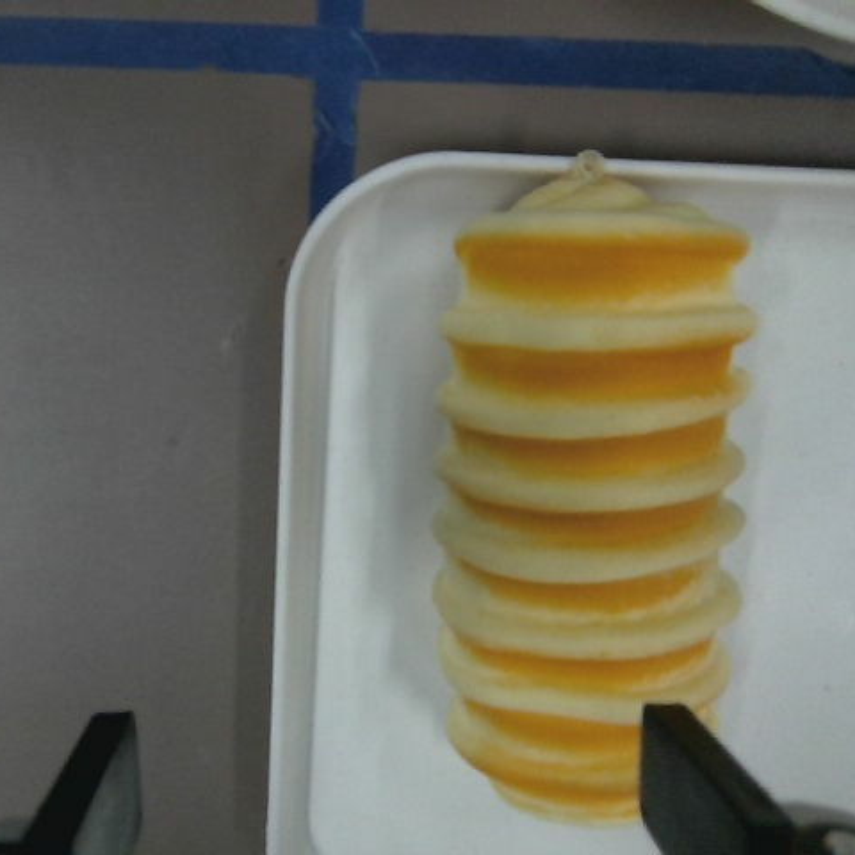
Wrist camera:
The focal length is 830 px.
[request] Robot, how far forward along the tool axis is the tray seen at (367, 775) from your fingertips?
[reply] Roughly 71 millimeters
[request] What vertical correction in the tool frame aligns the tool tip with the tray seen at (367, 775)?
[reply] 50 millimeters down
